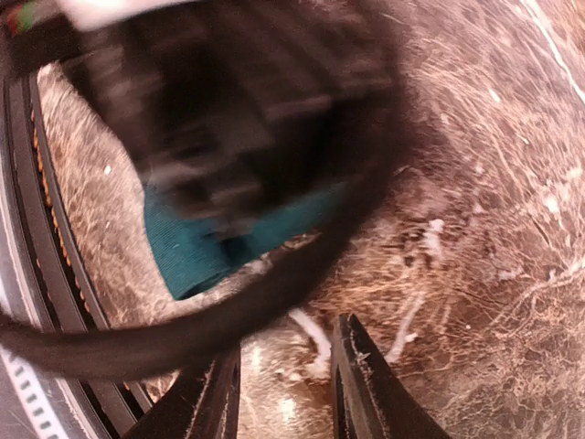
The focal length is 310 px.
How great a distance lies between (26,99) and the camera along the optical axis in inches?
7.77

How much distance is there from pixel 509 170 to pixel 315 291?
0.121 metres

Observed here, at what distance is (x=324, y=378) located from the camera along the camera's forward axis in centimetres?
13.5

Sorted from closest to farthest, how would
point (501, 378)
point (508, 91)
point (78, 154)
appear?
point (501, 378), point (508, 91), point (78, 154)

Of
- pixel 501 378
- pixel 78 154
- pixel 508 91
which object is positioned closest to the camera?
pixel 501 378

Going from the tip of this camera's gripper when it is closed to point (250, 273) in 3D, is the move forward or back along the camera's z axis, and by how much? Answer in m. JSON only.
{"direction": "forward", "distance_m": 0.067}

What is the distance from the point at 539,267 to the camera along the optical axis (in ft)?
0.413

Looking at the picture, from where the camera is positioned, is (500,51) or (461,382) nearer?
(461,382)

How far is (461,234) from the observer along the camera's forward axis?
13.6 centimetres

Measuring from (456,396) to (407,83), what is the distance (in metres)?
0.166

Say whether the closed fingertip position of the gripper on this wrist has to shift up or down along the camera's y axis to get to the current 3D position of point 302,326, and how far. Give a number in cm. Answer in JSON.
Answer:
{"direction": "down", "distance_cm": 1.9}

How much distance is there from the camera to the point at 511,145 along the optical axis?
138 mm

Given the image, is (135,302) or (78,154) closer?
(135,302)

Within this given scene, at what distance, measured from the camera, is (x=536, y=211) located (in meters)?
0.131

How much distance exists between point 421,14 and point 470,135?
8.8 centimetres

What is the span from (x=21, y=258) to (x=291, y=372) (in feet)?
0.652

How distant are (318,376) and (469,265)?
0.090 m

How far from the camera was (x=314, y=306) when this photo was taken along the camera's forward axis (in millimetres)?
141

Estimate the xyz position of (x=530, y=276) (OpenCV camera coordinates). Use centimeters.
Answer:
(12.9, 2.9, 12.6)

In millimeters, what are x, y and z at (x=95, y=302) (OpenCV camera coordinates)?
(-110, 48, 157)

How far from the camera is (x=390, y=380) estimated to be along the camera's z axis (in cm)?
5.1

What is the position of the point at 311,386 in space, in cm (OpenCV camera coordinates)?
(1.3, 7.9, 13.5)

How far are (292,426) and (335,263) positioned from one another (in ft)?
0.279

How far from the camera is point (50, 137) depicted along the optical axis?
0.600ft

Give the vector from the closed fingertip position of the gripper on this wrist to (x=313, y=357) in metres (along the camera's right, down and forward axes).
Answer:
(0.013, 0.034, 0.057)

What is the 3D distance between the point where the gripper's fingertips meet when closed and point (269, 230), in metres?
0.067
